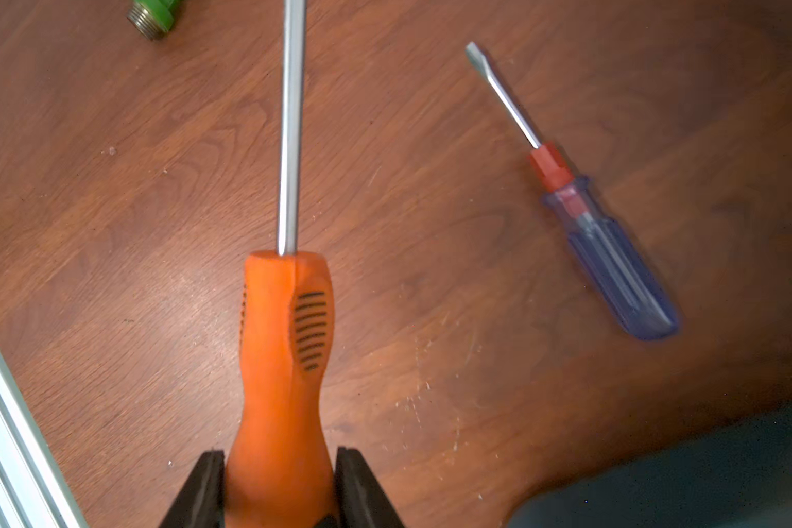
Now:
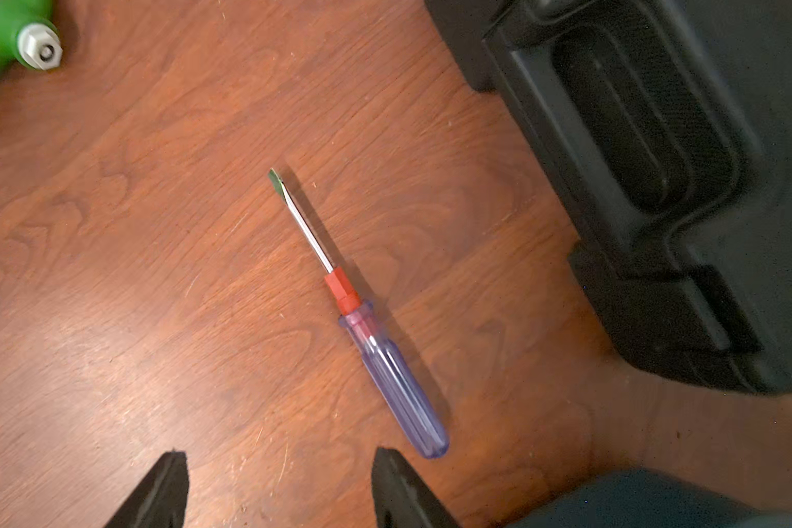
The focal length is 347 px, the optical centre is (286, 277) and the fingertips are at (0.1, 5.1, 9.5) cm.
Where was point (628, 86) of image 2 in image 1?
out of view
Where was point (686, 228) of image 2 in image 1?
out of view
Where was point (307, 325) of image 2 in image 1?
[500, 209]
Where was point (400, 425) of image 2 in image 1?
[610, 309]
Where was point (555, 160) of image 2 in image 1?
out of view
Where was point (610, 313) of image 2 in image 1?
out of view
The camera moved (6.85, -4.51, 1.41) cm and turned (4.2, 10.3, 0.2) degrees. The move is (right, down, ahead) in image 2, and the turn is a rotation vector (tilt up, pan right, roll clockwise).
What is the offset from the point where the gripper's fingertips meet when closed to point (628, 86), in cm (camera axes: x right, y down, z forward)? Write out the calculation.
Same point in image 1: out of view, so can't triangulate
Depth by eye ~ 14.9 cm
Right of the camera ~ 14.8 cm
Down from the camera ~ -7.7 cm
From the fingertips = (right, down, depth) - fingertips = (14.8, -7.7, 14.9) - (0.1, 5.1, 9.5) = (14.7, -12.8, 5.4) cm
Between the fingers? no
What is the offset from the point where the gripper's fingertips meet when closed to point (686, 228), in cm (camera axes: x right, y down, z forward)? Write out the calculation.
Same point in image 1: out of view, so can't triangulate
Depth by eye ~ 12.6 cm
Right of the camera = (x - centre x) * depth / focal length = (686 - 286) * 12.6 / 347 = 14.5 cm
Down from the camera = (y - centre y) * depth / focal length = (228 - 277) * 12.6 / 347 = -1.8 cm
From the fingertips = (right, down, depth) - fingertips = (14.5, -1.8, 12.6) - (0.1, 5.1, 9.5) = (14.4, -6.9, 3.1) cm
Between the fingers? no
